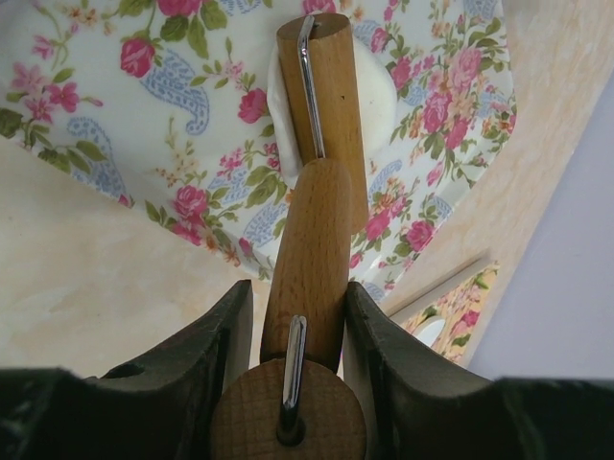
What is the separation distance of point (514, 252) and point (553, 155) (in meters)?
0.144

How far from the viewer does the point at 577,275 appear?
0.550 metres

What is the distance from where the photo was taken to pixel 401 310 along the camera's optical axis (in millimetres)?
409

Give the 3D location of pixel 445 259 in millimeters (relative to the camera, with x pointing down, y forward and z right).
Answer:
(30, 418, 140)

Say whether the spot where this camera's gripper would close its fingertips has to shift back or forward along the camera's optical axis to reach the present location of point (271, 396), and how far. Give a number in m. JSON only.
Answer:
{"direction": "back", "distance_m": 0.061}

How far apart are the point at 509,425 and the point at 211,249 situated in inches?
7.14

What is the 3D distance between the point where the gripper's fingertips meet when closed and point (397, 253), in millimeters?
202

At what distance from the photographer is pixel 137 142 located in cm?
16.1

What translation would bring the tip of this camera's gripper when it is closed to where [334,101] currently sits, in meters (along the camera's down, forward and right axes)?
(-0.075, 0.024, 0.016)

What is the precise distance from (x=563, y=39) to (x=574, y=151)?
0.691ft

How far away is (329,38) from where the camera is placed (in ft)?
0.526

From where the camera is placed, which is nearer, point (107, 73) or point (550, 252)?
point (107, 73)

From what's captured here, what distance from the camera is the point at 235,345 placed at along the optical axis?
0.340 feet

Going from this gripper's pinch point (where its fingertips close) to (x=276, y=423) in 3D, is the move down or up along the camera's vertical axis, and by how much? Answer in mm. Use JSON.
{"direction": "down", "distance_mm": 18}

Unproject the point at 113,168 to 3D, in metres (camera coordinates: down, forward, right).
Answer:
(-0.024, 0.159, -0.075)

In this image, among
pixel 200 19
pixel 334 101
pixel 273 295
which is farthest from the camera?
pixel 334 101

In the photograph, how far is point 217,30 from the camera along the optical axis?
159mm

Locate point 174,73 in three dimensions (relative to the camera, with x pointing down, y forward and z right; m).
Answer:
(-0.059, 0.156, -0.050)

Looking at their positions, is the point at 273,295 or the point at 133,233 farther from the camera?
the point at 133,233

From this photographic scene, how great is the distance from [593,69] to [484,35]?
0.240 meters

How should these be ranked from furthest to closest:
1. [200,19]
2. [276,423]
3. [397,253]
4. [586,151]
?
[586,151] > [397,253] > [200,19] > [276,423]

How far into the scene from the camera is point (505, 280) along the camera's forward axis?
1.955 ft

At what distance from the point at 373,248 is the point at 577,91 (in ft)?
0.986

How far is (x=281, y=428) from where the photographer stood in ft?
0.266

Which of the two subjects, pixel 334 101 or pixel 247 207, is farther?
pixel 247 207

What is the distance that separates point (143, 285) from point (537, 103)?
1.215 ft

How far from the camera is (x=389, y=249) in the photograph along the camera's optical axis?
0.327m
